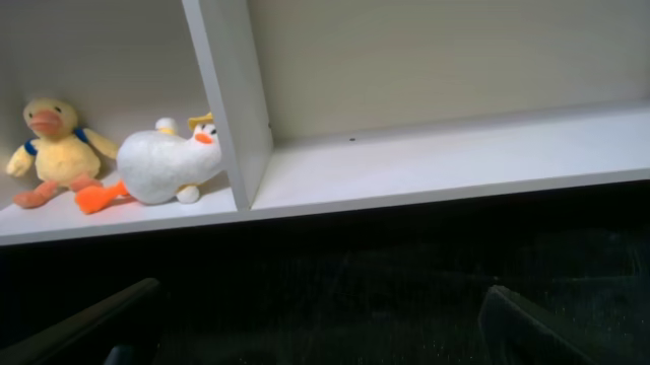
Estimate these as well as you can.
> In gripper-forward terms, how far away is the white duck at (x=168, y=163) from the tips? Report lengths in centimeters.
~22.5 cm
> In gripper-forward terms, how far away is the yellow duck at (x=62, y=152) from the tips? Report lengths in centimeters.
~28.6 cm
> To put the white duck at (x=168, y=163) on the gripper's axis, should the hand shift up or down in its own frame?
down
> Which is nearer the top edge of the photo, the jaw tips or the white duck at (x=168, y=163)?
the white duck at (x=168, y=163)
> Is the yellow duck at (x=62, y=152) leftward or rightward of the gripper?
left
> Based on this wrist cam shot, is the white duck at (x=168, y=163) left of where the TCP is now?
yes
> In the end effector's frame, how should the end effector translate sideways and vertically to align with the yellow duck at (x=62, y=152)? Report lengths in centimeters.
31.6 cm to the left and 7.8 cm down
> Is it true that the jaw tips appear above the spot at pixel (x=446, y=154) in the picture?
no
